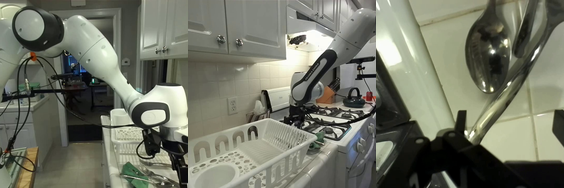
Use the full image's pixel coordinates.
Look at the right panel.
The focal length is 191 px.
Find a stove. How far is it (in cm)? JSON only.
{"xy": [422, 94], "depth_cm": 19.0}
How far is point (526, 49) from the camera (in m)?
0.16
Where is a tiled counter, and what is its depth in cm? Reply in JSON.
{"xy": [563, 68], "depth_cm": 17.3}
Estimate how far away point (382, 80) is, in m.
0.18
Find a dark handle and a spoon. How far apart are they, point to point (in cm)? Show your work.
Dark handle: pixel (524, 31), depth: about 15.5 cm
Spoon: pixel (488, 57), depth: about 14.3 cm
Difference across the image: about 3.8 cm
Depth difference = 15.5 - 14.3 = 1.2 cm
Total distance = sqrt(difference across the image^2 + depth difference^2) = sqrt(3.8^2 + 1.2^2) = 4.0 cm
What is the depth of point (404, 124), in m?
0.21
